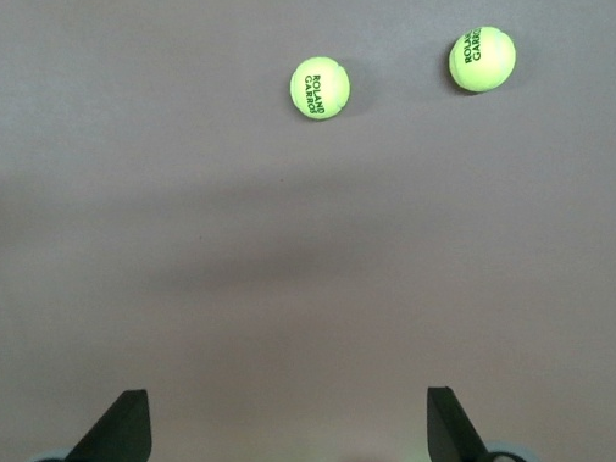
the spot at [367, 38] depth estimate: 55 centimeters
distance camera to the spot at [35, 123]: 62 centimeters
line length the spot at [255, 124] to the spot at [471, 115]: 26 centimeters
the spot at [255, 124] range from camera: 59 centimeters
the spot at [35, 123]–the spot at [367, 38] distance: 44 centimeters
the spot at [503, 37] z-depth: 48 centimeters
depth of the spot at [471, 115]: 56 centimeters
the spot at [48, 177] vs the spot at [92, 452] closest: the spot at [92, 452]
